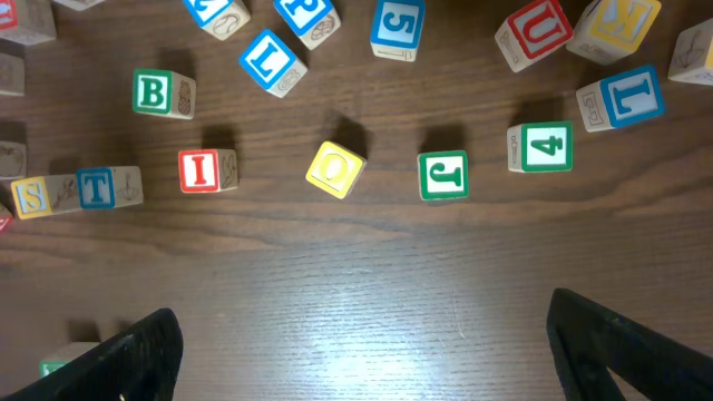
> From the viewpoint of someone facing the lens, which side is the yellow-faced cube near (338, 165) on when compared to the green cube near (164, 90), left or right?
left
> Suppose the arm on whichever side of the frame is closer handles the green cube near (164, 90). Is that the right-side arm?
no
> After rotating this photo by 360 degrees, is the green-faced cube near (540, 144) to the left or right of the yellow-faced cube near (338, 165)?
right
> After rotating the image 180 degrees, would the green cube near (164, 90) be shown lower than the yellow-faced cube near (338, 165)?
yes
